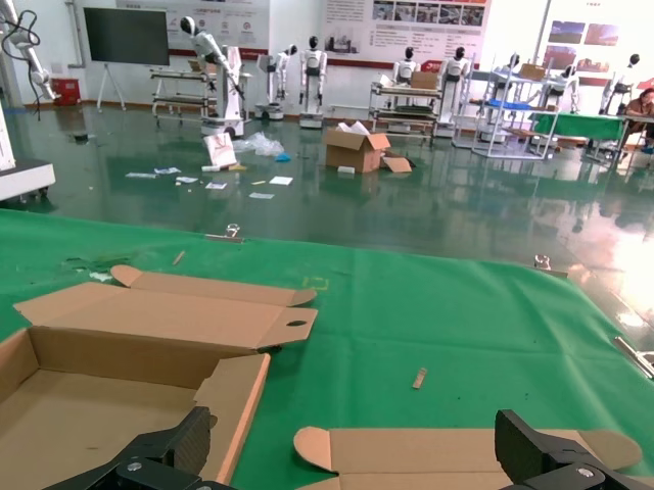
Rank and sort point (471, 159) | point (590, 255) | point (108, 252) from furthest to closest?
point (471, 159) > point (590, 255) > point (108, 252)

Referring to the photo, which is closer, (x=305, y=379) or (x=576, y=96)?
(x=305, y=379)

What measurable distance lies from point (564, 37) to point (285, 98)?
10.714 feet

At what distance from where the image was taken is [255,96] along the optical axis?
5.171 m

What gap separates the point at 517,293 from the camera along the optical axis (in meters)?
0.644

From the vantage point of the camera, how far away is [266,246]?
2.398 ft

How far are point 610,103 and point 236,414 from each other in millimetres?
5355

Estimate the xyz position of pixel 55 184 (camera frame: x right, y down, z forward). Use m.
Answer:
(-1.993, -0.462, 2.888)

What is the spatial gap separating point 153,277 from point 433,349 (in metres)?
0.418

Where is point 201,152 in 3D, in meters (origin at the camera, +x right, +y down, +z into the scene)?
(-1.253, -0.936, 3.929)

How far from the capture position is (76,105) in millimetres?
5121

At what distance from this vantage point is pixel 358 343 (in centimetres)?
50.1

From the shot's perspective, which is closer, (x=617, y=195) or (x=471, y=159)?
(x=617, y=195)

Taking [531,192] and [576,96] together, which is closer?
[531,192]

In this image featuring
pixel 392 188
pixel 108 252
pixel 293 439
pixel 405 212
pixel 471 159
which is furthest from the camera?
pixel 471 159

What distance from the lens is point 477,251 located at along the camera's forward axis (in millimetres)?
2435

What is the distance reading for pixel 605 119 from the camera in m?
3.913

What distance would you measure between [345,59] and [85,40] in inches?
124.80

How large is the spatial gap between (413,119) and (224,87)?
84.12 inches

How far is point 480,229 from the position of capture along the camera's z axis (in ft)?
9.020

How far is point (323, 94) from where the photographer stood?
16.597ft

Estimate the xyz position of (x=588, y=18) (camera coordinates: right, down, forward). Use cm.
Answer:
(276.9, -245.1, 423.4)

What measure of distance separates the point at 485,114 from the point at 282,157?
8.096ft
